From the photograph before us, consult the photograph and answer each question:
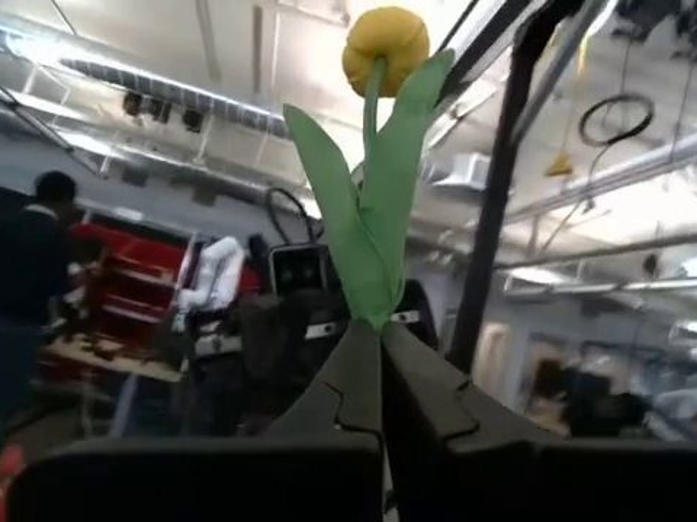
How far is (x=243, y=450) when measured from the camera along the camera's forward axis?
0.035 metres

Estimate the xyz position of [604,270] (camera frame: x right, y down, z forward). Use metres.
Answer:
(2.640, 0.098, 4.849)

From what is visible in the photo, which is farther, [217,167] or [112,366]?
[217,167]

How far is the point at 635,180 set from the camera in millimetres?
3415

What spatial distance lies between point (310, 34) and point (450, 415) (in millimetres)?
3512

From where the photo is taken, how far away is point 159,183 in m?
4.605

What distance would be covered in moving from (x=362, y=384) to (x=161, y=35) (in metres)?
4.089

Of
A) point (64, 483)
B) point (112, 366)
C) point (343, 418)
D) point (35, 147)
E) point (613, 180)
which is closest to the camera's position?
point (64, 483)

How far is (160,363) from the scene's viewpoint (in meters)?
2.871

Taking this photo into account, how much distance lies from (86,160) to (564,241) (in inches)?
186.69

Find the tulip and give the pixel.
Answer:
(385,45)

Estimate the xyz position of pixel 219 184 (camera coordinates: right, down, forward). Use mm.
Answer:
(-1291, -764, 4712)

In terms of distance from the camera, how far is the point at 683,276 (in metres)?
4.465

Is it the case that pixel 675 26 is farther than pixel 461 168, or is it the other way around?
pixel 461 168

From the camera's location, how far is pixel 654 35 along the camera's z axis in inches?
95.19

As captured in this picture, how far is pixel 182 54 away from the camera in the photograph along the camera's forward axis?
367.9 centimetres

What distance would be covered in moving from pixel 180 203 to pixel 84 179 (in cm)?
92.7

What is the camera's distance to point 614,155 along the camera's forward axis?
3.398 metres
